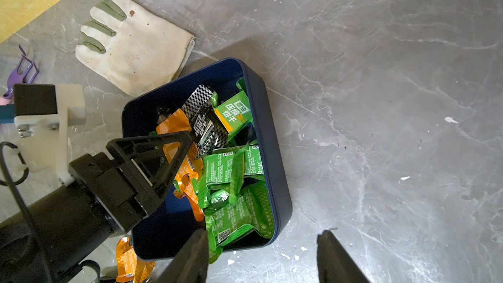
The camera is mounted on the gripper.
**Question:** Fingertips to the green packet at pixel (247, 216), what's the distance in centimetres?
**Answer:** 13.1 centimetres.

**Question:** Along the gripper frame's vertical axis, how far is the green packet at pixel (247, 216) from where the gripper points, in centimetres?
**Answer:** Down: 9.2 centimetres.

